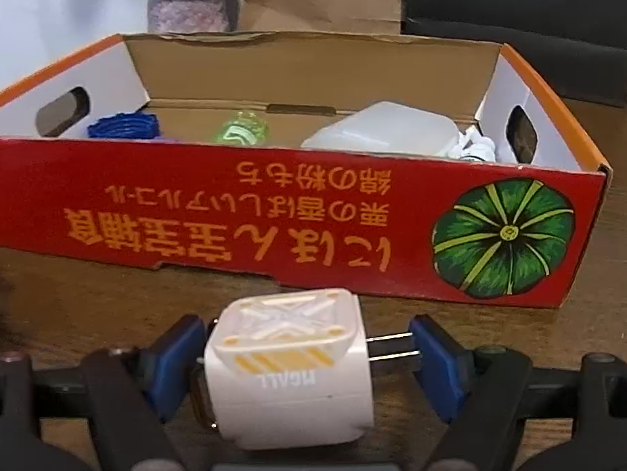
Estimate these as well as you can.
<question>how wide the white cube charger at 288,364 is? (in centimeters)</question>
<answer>4.0 centimeters</answer>
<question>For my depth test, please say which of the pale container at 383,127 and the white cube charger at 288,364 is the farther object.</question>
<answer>The pale container</answer>
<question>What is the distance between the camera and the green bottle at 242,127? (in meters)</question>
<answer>0.314 meters</answer>
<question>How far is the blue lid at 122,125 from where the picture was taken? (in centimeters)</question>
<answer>35.6 centimeters</answer>
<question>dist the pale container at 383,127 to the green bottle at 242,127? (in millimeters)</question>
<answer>93 millimeters</answer>
